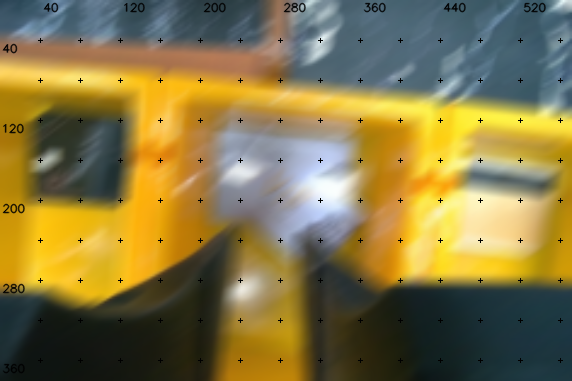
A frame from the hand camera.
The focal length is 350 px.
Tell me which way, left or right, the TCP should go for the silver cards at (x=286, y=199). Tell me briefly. The silver cards at (x=286, y=199)? right.
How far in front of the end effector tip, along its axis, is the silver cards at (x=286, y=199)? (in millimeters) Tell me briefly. About 56 millimetres.
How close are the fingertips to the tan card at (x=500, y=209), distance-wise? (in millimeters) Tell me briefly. Roughly 162 millimetres.
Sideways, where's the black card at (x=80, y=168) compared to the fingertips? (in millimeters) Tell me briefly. Maybe 120 millimetres left.
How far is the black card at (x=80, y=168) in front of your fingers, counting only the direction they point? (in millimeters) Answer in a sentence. The black card at (x=80, y=168) is 73 millimetres ahead.
